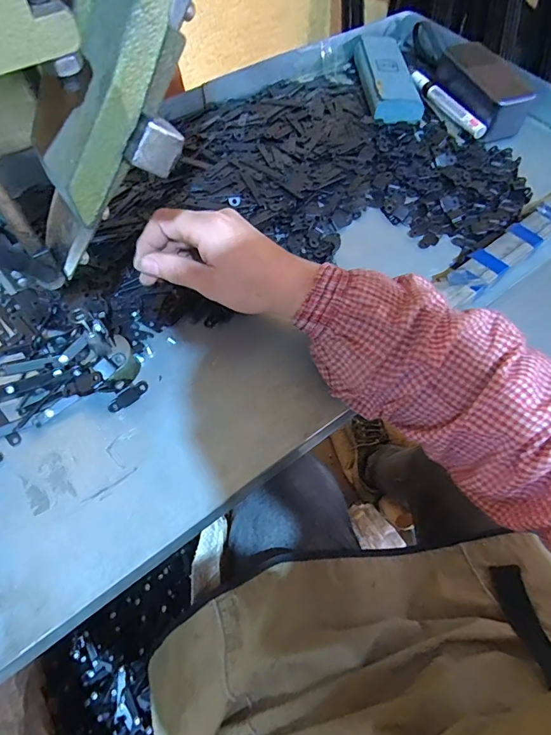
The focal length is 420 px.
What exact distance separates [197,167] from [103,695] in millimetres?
633

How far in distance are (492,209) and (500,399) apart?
0.25m

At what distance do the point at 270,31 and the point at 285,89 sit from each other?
0.93 meters

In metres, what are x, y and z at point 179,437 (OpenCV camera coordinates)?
(-0.074, 0.054, 0.321)

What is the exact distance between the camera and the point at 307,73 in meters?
0.55

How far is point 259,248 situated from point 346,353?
0.10 m

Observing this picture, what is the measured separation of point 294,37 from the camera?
126.8 centimetres

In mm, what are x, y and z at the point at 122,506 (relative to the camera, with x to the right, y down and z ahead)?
(-109, 99, 298)

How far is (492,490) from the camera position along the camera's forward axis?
0.30 meters

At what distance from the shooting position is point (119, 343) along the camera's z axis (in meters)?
0.34

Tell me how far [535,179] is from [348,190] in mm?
267

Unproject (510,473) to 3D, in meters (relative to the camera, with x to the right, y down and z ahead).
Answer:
(0.163, 0.073, 0.289)

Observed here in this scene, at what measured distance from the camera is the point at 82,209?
0.20 metres

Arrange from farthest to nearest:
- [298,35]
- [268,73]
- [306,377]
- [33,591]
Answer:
[298,35] > [268,73] > [306,377] > [33,591]

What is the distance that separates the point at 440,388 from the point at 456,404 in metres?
0.02

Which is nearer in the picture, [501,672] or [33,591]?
[33,591]

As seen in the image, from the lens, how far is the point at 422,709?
1.106 ft

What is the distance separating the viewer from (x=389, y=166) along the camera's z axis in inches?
18.24

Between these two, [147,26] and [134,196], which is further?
[134,196]

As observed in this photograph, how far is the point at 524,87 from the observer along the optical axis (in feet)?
1.61

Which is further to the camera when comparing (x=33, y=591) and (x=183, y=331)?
(x=183, y=331)

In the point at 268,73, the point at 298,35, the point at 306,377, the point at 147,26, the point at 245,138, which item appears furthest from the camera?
the point at 298,35

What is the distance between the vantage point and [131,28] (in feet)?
0.51
